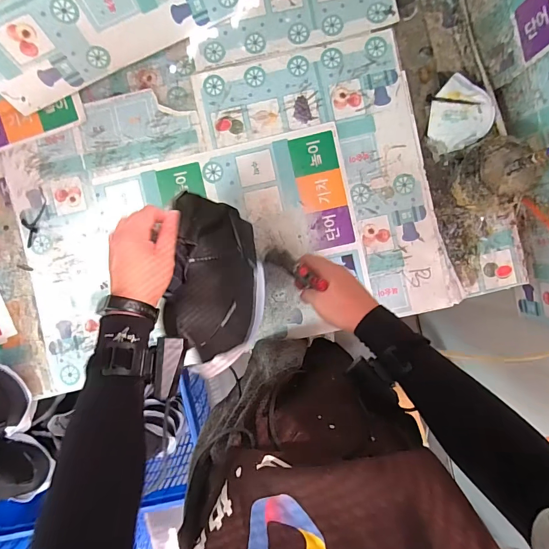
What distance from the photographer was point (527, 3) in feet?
1.812

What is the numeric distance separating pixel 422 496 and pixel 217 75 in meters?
0.719

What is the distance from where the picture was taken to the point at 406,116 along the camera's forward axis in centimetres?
67.6

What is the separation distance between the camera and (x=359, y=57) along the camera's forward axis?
0.674 m

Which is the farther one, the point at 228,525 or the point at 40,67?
the point at 40,67

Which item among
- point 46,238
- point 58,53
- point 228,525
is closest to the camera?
point 228,525

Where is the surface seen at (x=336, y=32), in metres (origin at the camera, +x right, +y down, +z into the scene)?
(0.118, -0.456, 0.675)

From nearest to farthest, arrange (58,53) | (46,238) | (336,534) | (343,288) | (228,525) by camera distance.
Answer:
(336,534) → (228,525) → (343,288) → (58,53) → (46,238)

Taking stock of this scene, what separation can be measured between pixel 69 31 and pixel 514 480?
890mm

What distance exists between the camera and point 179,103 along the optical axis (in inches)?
27.49

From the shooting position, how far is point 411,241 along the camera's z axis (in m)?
0.679

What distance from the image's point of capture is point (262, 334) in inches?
27.36

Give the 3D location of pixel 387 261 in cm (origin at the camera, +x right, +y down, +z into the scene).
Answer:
(21.5, -2.5, 68.3)

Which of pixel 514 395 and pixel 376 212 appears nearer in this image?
pixel 376 212

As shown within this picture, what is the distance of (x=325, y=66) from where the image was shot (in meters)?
0.677

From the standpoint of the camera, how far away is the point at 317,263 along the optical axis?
49.6 cm

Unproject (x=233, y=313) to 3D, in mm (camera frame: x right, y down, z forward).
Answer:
(-55, 53, 488)

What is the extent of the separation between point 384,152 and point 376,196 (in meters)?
0.084

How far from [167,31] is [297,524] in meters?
0.782

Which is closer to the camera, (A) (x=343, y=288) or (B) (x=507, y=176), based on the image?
(A) (x=343, y=288)

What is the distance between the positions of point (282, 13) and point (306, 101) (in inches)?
6.93

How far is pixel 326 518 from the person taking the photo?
0.863 feet

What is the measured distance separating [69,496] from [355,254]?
546 millimetres
